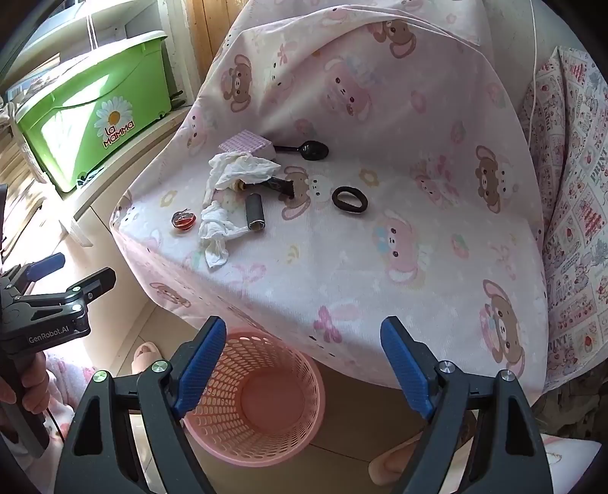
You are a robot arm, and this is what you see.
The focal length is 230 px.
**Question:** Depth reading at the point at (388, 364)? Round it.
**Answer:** The depth is 6 in.

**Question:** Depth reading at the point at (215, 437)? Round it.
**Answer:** The depth is 12 in.

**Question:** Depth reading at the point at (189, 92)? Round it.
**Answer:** The depth is 19 in.

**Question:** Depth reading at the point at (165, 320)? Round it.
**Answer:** The depth is 24 in.

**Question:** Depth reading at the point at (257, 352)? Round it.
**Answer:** The depth is 17 in.

